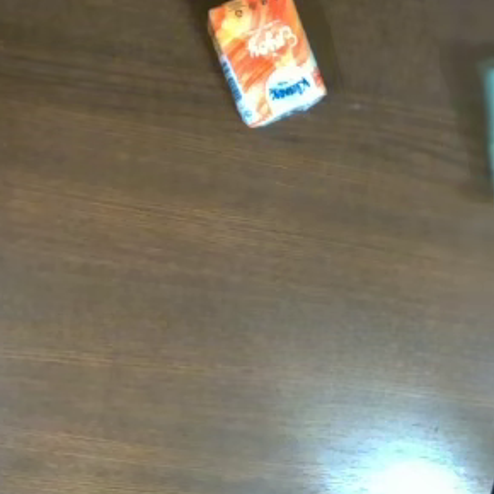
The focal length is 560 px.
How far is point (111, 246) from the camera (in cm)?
37.0
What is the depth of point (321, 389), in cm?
40.7
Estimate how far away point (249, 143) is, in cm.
37.6
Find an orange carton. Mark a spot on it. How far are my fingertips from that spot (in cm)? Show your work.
Where the fingertips would meet: pixel (217, 487), depth: about 9.5 cm
Orange carton: pixel (258, 33), depth: about 34.0 cm
Forward = object depth - fingertip depth = 34.0 - 9.5 = 24.5 cm
Right of the fingertips: about 2.3 cm
Down from the fingertips: about -19.3 cm
Straight-line distance = sqrt(forward^2 + right^2 + down^2) = sqrt(24.5^2 + 2.3^2 + (-19.3)^2) = 31.3 cm
